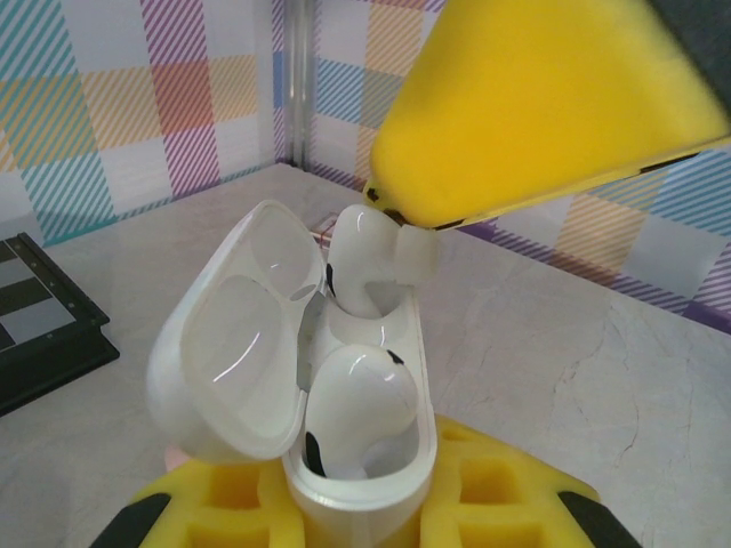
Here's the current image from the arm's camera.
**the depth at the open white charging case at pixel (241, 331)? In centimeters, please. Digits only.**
6.3

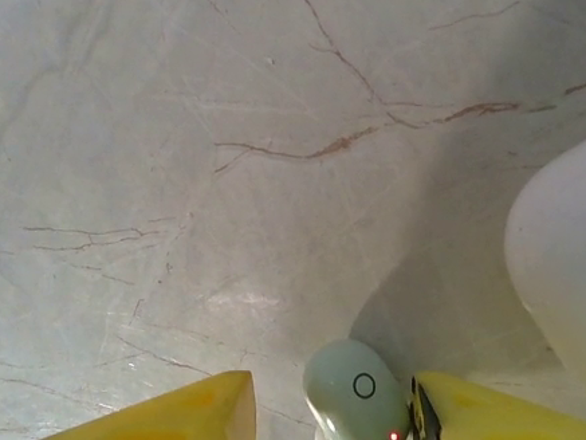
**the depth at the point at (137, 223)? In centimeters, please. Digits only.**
10.9

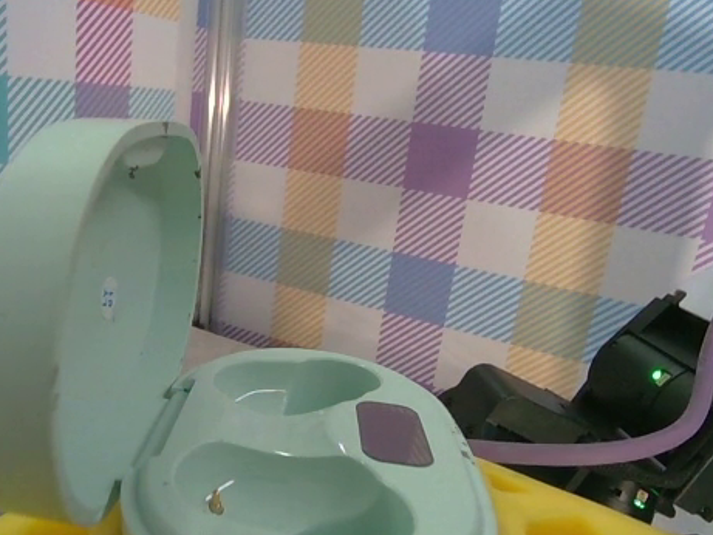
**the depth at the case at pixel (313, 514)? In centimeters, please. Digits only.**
7.9

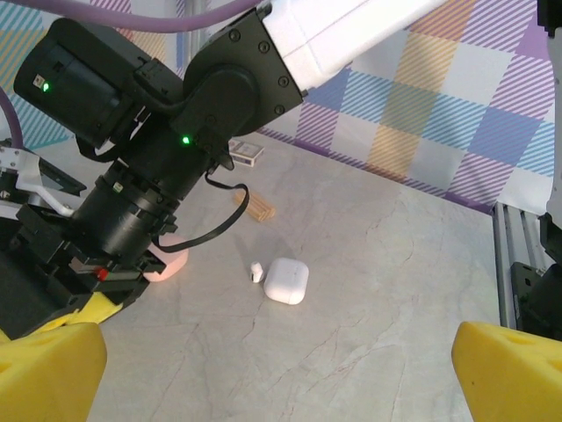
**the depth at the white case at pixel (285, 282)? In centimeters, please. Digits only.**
36.5

